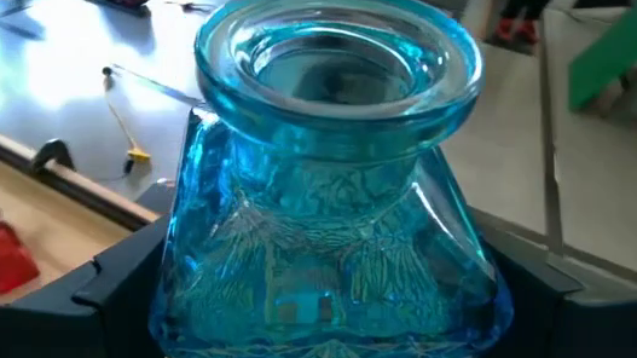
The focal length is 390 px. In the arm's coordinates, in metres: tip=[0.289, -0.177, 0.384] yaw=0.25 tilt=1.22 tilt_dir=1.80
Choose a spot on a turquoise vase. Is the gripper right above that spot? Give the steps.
Turquoise vase: pixel (330, 184)
Spot straight below the gripper: (309, 224)
Offset right in the picture ≈ -0.002 m
Offset up in the picture ≈ -0.020 m (as if seen from straight overhead; perspective puts the point's pixel above the landing spot)
Picture right, in the arm's axes = (cos(yaw), sin(yaw)) = (cos(0.25), sin(0.25)) = (0.969, 0.247)
Picture up, in the arm's axes = (-sin(yaw), cos(yaw)) = (-0.247, 0.969)
Move = offset right × picture right + offset up × picture up = -0.002 × (0.969, 0.247) + (-0.020) × (-0.247, 0.969) = (0.003, -0.020) m
New position = tip + move = (0.289, -0.177) + (0.003, -0.020) = (0.292, -0.197) m
Length of the move = √(0.003² + (-0.020)²) = 0.02022 m
Lined up (within 0.02 m)? 0.02022 ≥ 0.02, so no
